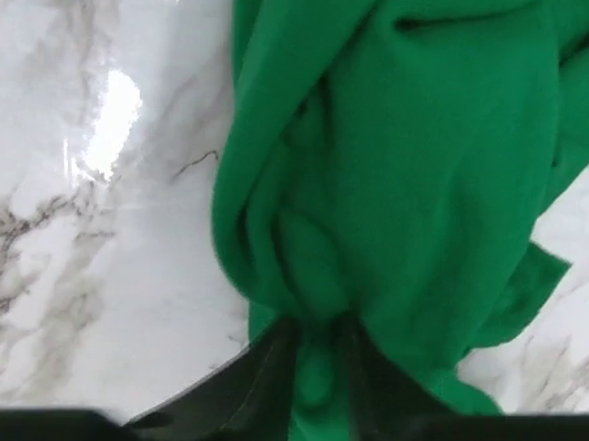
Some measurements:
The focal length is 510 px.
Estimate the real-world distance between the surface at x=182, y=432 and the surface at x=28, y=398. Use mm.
154 mm
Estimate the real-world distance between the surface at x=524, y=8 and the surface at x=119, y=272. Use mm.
142 mm
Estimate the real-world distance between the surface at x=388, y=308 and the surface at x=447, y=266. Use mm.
19 mm
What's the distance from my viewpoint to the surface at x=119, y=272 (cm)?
17.1 cm
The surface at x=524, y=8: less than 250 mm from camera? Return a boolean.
true
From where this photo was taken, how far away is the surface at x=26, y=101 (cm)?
14.5 cm
